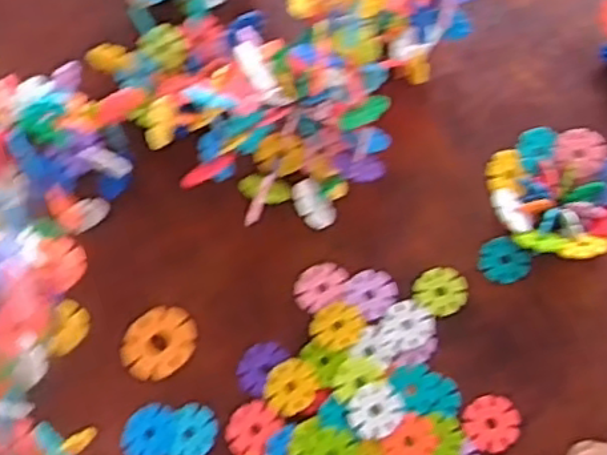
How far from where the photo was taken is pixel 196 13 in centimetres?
57.0

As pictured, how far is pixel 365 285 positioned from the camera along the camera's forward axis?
0.504 metres

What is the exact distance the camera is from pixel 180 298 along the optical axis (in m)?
0.517

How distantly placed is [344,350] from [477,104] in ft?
0.665

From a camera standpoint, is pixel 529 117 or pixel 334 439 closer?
pixel 334 439

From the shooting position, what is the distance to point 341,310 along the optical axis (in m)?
0.495

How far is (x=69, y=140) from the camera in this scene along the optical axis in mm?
524

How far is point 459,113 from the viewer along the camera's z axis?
547 mm

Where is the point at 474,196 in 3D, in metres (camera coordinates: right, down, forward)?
(0.117, -0.021, 0.519)

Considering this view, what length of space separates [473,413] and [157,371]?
0.645 ft

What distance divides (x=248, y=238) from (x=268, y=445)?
0.435 ft

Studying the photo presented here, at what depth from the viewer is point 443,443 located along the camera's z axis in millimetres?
454

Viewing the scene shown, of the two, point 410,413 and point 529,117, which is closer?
point 410,413

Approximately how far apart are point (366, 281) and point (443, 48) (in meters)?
0.193

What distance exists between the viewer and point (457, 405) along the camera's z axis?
0.465m

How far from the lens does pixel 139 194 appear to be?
1.794ft

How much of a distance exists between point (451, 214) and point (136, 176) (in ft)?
0.717

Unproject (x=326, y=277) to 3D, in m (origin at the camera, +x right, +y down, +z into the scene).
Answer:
(0.017, 0.032, 0.510)

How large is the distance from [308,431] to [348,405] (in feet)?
0.091

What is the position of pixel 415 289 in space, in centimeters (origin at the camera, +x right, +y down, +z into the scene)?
(7.4, 4.0, 49.8)
